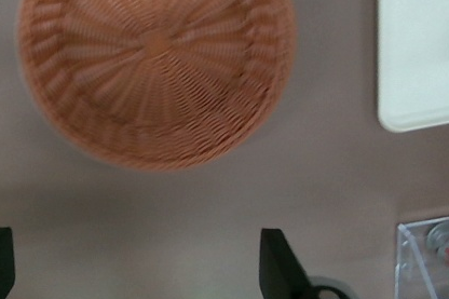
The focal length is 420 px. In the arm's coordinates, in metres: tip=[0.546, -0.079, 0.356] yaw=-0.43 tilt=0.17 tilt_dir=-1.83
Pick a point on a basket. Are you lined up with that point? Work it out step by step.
Basket: at (158, 29)
Spot straight below the gripper: (150, 50)
Offset right in the image ~ 0.009 m
Offset up in the image ~ 0.023 m
Image right, in the arm's axes = (cos(yaw), sin(yaw)) = (cos(-0.43), sin(-0.43)) = (0.909, -0.417)
Image up, in the arm's axes = (-sin(yaw), cos(yaw)) = (0.417, 0.909)
Move = offset right * image right + offset up * image up = 0.009 * (0.909, -0.417) + 0.023 * (0.417, 0.909) = (0.018, 0.017) m
Goal = tip + move = (0.546, -0.079) + (0.018, 0.017) = (0.564, -0.062) m
Length of the move = sqrt(0.018**2 + 0.017**2) = 0.025 m
Lined up (within 0.02 m)? 0.025 >= 0.02, so no
